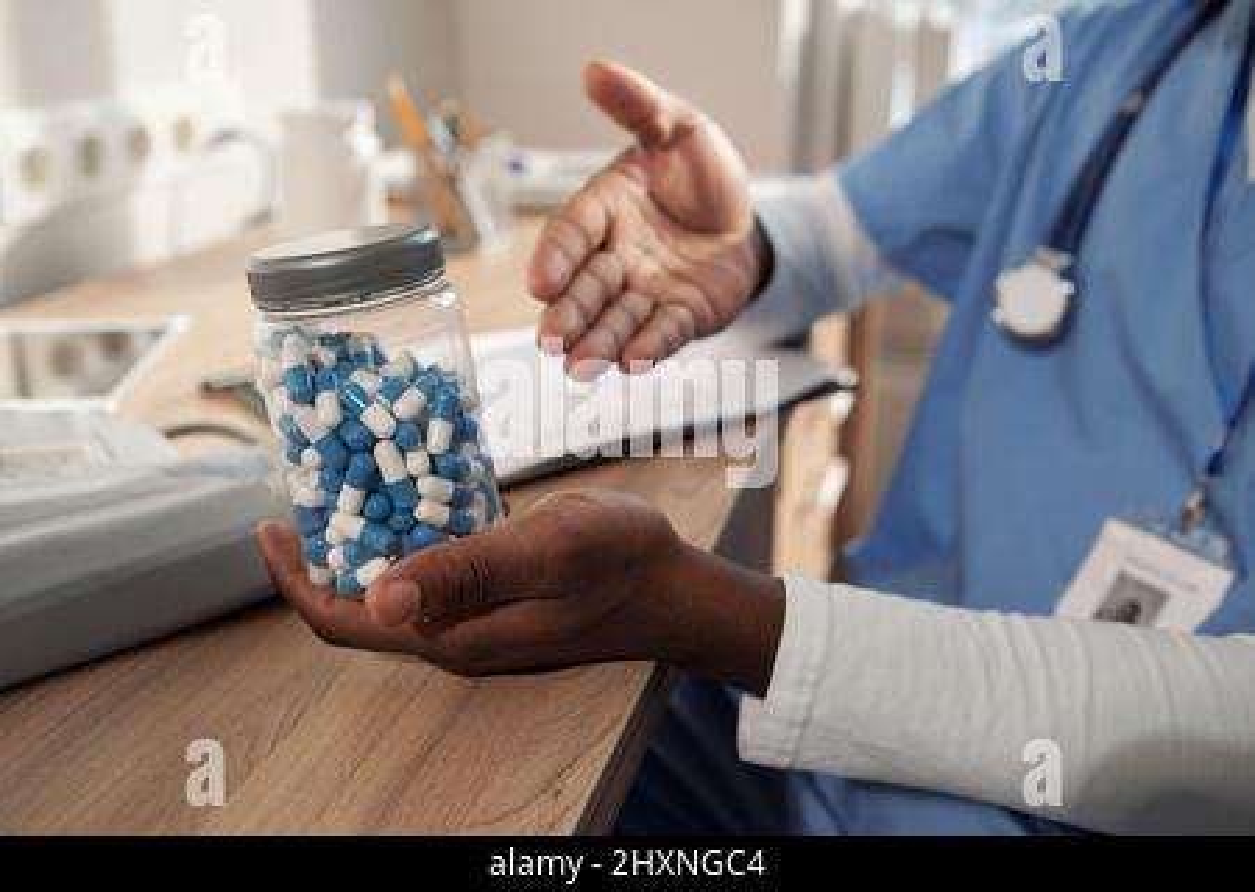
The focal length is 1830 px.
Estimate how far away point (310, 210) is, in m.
1.237
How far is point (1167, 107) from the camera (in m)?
0.892
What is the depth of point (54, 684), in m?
0.663
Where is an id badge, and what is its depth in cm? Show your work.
Location: (1150, 578)
Edges: (1069, 586), (1231, 570)
Size in the image = sqrt((1231 - 1069)**2 + (586 - 570)**2) = 163 px
True size ~ 7.3 cm
Distance = focal length * true size / size in the image = 1830 * 7.3 / 163 = 82.0 cm
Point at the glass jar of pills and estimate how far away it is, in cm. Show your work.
Location: (369, 400)
Edges: (341, 232), (397, 558)
Size in the image = sqrt((397 - 341)**2 + (558 - 232)**2) = 331 px
True size ~ 11.9 cm
Distance = focal length * true size / size in the image = 1830 * 11.9 / 331 = 65.8 cm
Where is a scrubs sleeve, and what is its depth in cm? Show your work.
Location: (944, 174)
Edges: (885, 260), (1069, 29)
Size in the image = sqrt((1069 - 885)**2 + (260 - 29)**2) = 295 px
True size ~ 16.3 cm
Distance = focal length * true size / size in the image = 1830 * 16.3 / 295 = 101.1 cm
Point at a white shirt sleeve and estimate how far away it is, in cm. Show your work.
Location: (812, 257)
Edges: (796, 335), (829, 171)
Size in the image = sqrt((829 - 796)**2 + (335 - 171)**2) = 167 px
True size ~ 9.2 cm
Distance = focal length * true size / size in the image = 1830 * 9.2 / 167 = 100.8 cm
